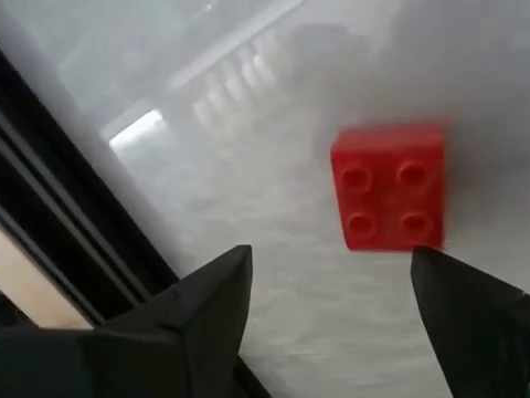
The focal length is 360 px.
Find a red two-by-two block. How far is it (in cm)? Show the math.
Pixel: (391, 185)
Opposite edges: (388, 125), (388, 251)
Size in pixels = 251 - 125 = 126 px
Real size ≈ 4.2 cm
Distance = focal length · real size / size in pixels = 360 · 4.2 / 126 = 12.0 cm
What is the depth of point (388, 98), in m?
0.12
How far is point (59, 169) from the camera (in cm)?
18.0
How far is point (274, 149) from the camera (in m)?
0.14
